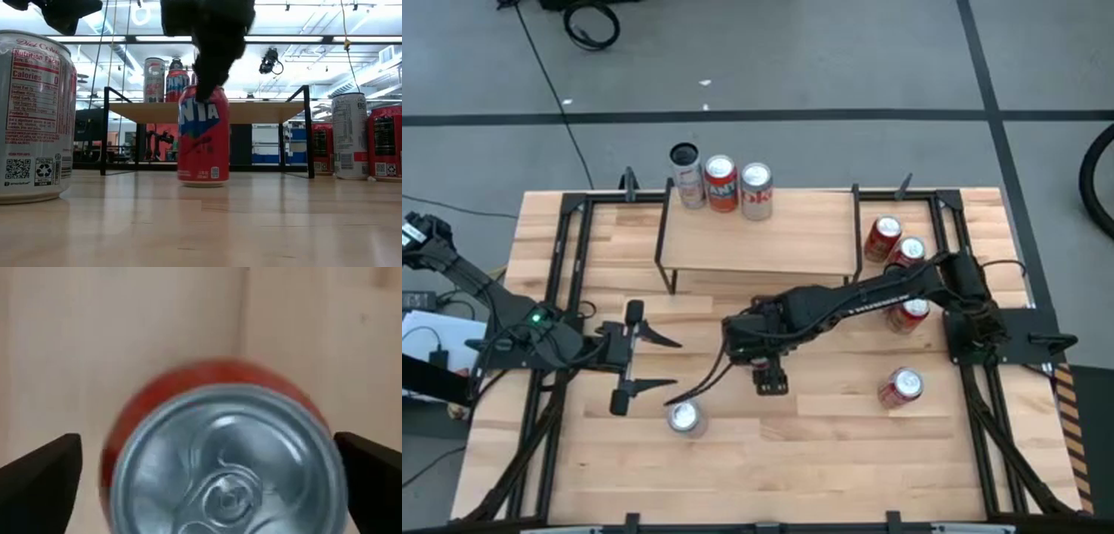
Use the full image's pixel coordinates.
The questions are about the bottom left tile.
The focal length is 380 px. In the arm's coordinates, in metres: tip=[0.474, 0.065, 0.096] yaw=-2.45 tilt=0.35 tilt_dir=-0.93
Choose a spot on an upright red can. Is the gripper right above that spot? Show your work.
Upright red can: at (212, 479)
Going straight down, the gripper lands at: (212, 446)
Offset right in the picture ~ -0.003 m
Offset up in the picture ~ -0.003 m
Picture right, in the arm's axes = (cos(yaw), sin(yaw)) = (cos(-2.45), sin(-2.45)) = (-0.770, -0.638)
Picture up, in the arm's axes = (-sin(yaw), cos(yaw)) = (0.638, -0.770)
Move = offset right * picture right + offset up * picture up = -0.003 * (-0.770, -0.638) + (-0.003) * (0.638, -0.770) = (0.000, 0.004) m
Target = tip + move = (0.474, 0.065) + (0.000, 0.004) = (0.474, 0.069) m
Length of the move = sqrt(0.000**2 + 0.004**2) = 0.004 m
Lined up (within 0.02 m)? 0.004 < 0.02, so yes
